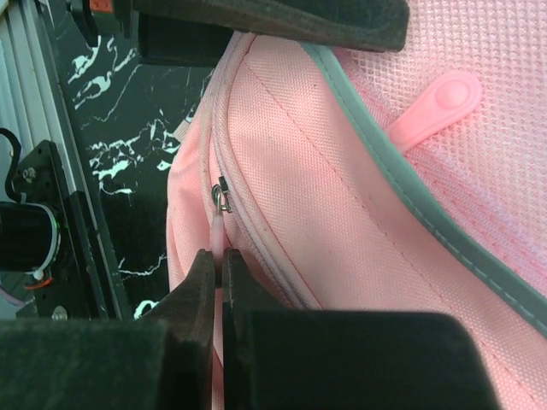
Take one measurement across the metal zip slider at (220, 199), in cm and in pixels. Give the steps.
True span ≈ 1.2 cm
Opposite edges: (217, 179), (223, 211)
Apparent span = √((223 − 217)² + (211 − 179)²) = 33 px
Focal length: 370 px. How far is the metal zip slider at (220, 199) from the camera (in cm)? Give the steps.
Distance from the camera = focal length × true span ÷ apparent span = 370 × 1.2 ÷ 33 = 13.5 cm
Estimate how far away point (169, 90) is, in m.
0.29
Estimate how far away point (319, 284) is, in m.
0.12
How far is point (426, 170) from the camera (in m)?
0.10
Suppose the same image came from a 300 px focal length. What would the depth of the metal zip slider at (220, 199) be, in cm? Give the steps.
Distance from the camera = focal length × true span ÷ apparent span = 300 × 1.2 ÷ 33 = 10.9 cm
